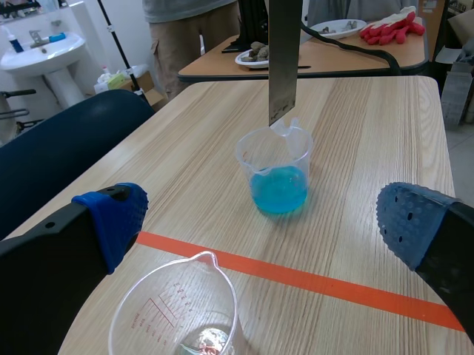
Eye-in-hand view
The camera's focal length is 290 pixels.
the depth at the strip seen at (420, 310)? 10.1 in
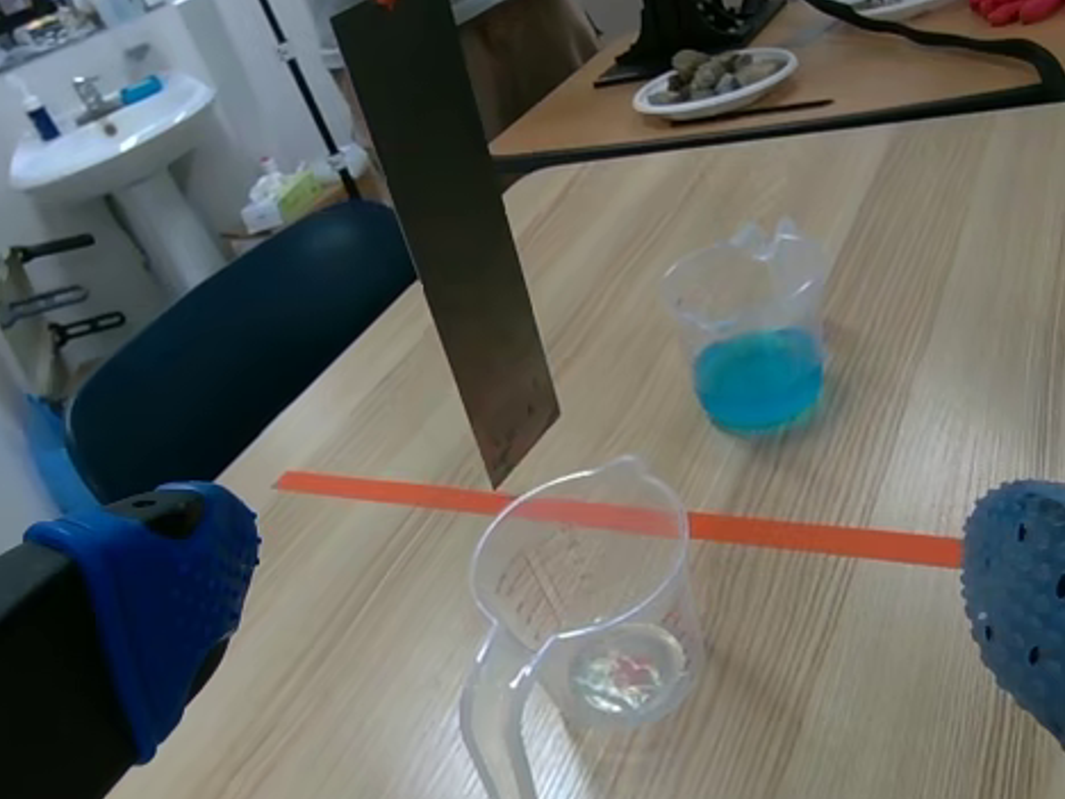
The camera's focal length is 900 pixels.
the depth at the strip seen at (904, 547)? 16.8 in
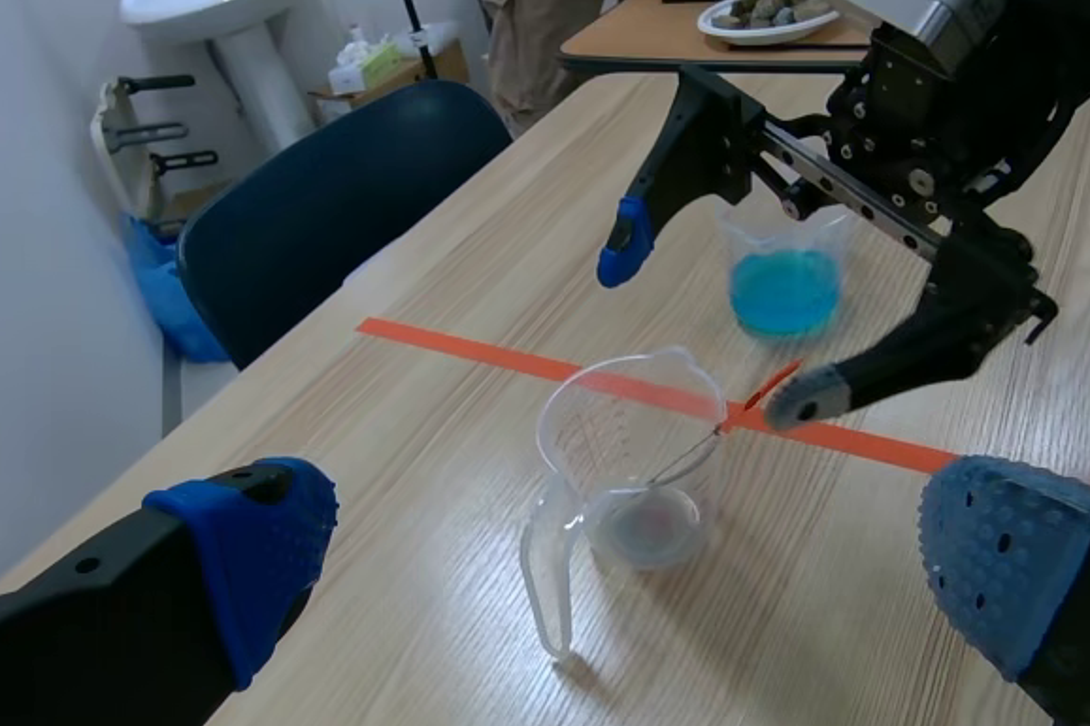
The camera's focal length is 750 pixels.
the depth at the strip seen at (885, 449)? 16.9 in
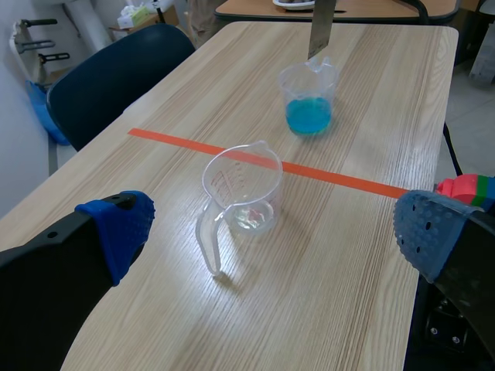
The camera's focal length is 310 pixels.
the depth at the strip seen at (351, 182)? 16.8 in
